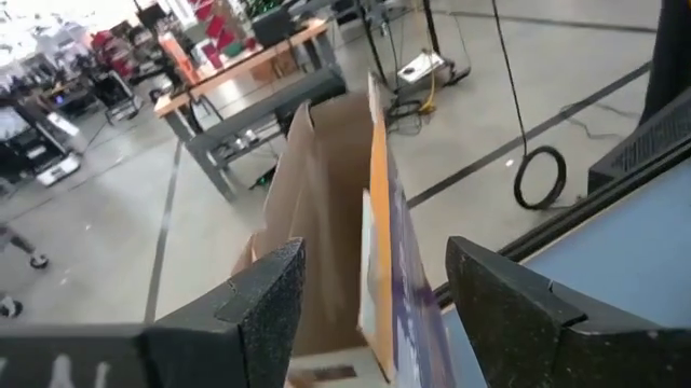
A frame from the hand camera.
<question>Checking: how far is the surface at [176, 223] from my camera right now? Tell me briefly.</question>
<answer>Maybe 265 centimeters.</answer>
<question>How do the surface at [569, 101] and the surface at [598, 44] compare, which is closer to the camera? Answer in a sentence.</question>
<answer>It looks like the surface at [569, 101] is nearer.</answer>
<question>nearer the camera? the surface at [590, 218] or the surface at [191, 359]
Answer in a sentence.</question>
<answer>The surface at [191, 359] is closest.</answer>
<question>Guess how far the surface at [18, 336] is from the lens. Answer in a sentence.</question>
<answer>It's about 3 centimeters away.</answer>
